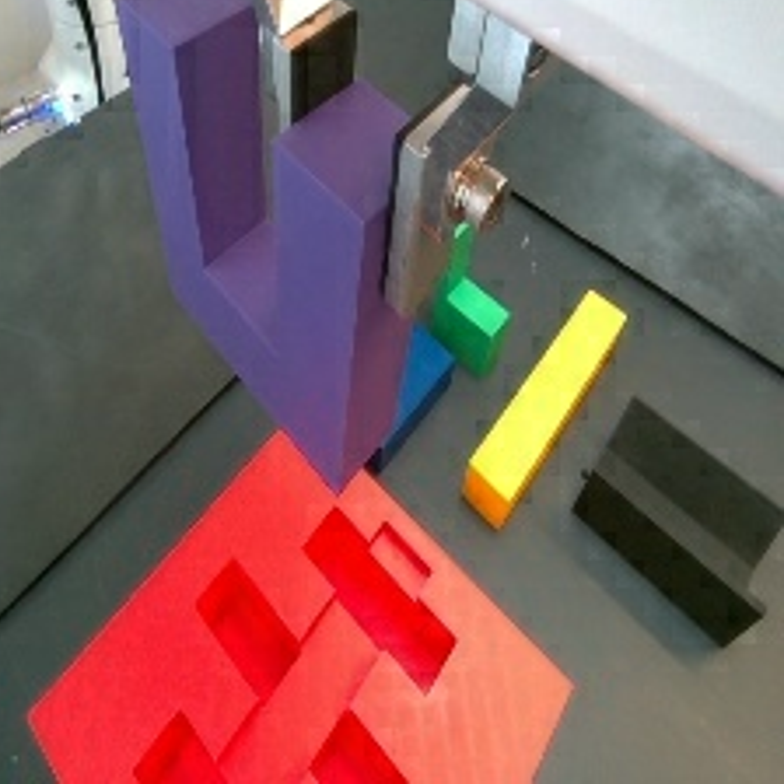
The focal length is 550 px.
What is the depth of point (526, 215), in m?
0.62
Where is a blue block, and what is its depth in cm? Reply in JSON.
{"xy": [428, 369], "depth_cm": 47.6}
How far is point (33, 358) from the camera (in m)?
0.41
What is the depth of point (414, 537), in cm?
37.4
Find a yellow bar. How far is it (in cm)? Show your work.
Pixel: (509, 460)
Edge pixels: (476, 506), (610, 305)
Size in pixels = sqrt((610 - 476)^2 + (506 - 305)^2) = 242 px
Actual size: about 20.0 cm
Distance = focal length * actual size / size in pixels = 550 * 20.0 / 242 = 45.5 cm
